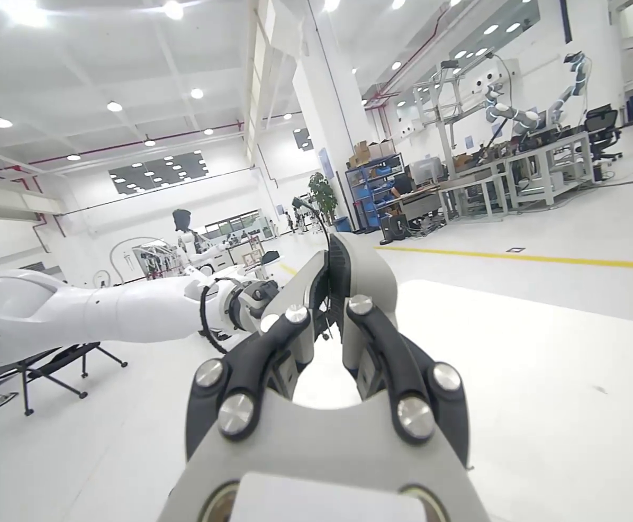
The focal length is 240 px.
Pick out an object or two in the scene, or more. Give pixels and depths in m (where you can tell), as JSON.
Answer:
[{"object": "black zip tie", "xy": [325, 226]}, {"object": "table", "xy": [497, 358], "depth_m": 0.398}]

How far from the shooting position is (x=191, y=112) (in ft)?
19.136

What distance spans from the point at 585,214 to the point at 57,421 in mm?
5420

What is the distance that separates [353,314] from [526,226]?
3.511 m

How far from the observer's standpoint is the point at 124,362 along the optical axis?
2.950 meters

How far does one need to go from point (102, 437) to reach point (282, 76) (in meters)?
6.284

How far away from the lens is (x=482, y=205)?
11.682 feet

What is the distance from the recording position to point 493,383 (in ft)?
1.188

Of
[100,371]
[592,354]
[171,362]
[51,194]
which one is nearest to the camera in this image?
[592,354]

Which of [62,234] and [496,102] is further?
[62,234]

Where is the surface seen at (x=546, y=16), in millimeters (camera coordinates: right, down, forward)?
(4093, -4333, 3718)

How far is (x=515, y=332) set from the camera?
0.431m

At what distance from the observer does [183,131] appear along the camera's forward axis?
6.401m

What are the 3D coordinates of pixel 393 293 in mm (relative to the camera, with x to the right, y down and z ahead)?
(32, 13, 96)

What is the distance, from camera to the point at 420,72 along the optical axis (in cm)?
555.3

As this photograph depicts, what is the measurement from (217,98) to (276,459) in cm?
731.3

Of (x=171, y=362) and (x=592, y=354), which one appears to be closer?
(x=592, y=354)

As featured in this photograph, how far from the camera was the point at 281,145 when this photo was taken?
6.545 m
